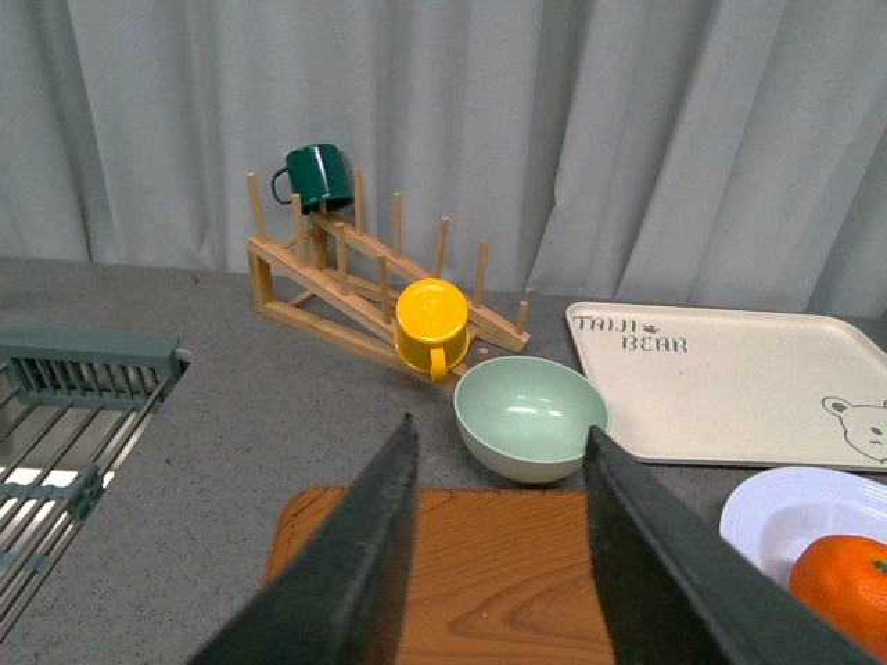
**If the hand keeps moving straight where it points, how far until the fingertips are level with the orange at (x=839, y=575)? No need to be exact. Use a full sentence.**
In the gripper's forward direction, the gap from the tips to the orange at (x=839, y=575) measures 0.15 m.

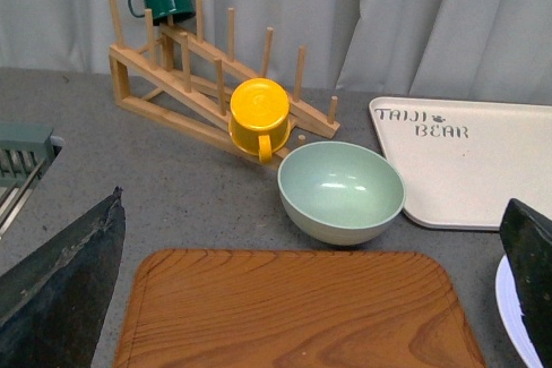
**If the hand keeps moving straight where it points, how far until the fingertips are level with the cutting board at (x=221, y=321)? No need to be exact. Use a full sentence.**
In the gripper's forward direction, the gap from the tips to the cutting board at (x=221, y=321) measures 0.17 m.

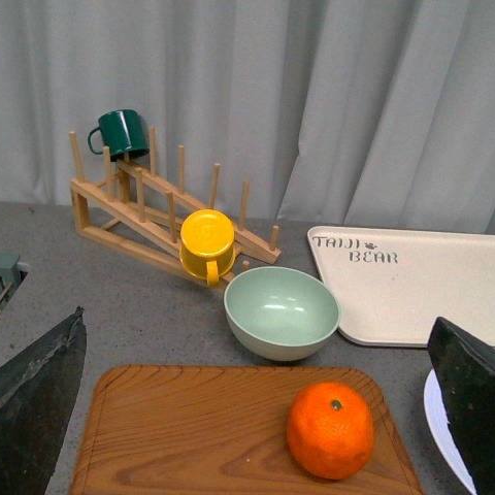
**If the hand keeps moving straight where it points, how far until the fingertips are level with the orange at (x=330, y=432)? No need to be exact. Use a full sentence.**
In the gripper's forward direction, the gap from the tips to the orange at (x=330, y=432) measures 0.13 m.

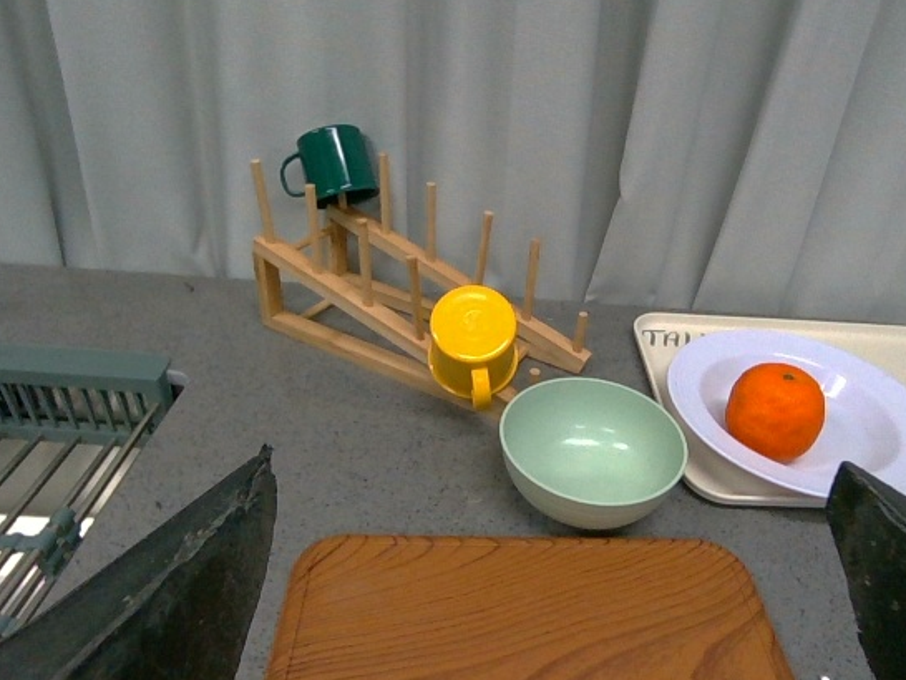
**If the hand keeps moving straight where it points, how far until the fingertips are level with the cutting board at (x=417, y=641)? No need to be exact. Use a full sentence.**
In the gripper's forward direction, the gap from the tips to the cutting board at (x=417, y=641) measures 0.18 m.

